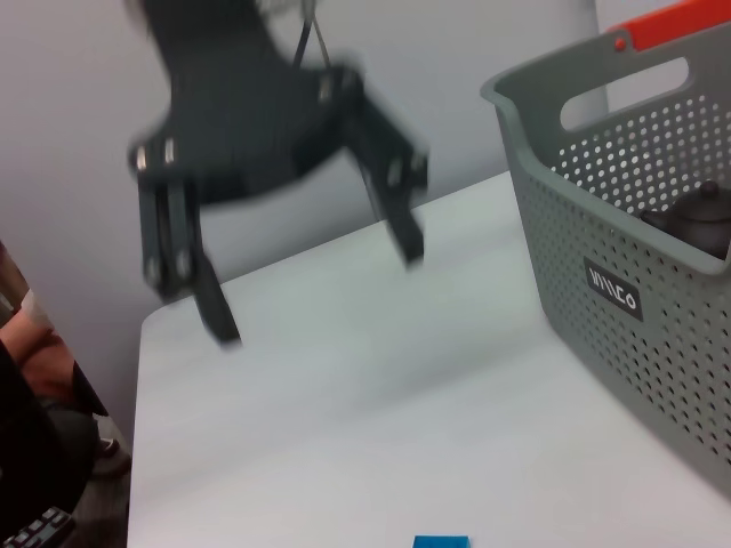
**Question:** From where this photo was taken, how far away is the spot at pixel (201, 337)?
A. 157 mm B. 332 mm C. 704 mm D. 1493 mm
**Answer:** C

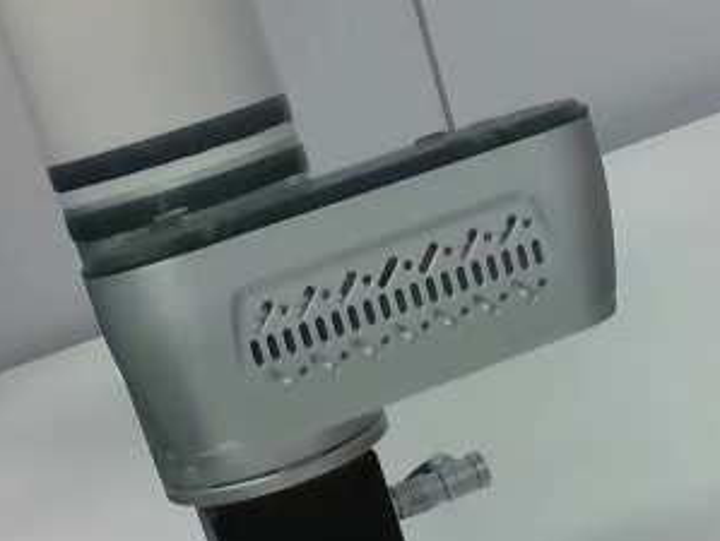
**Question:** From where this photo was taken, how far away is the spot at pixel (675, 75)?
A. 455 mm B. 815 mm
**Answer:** B

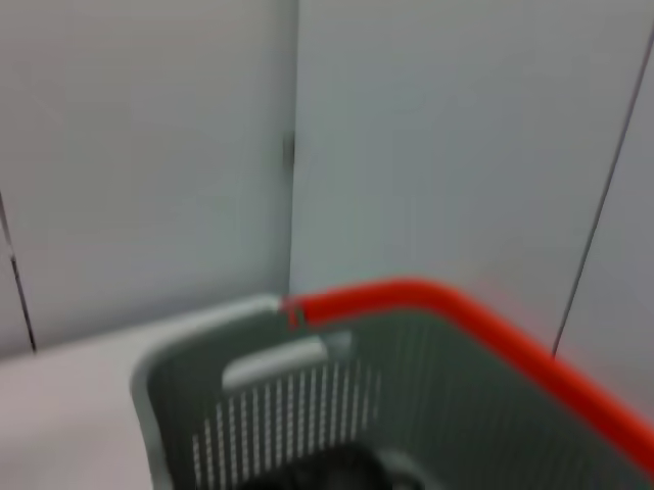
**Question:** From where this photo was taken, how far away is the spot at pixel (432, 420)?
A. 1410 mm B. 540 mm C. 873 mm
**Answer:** B

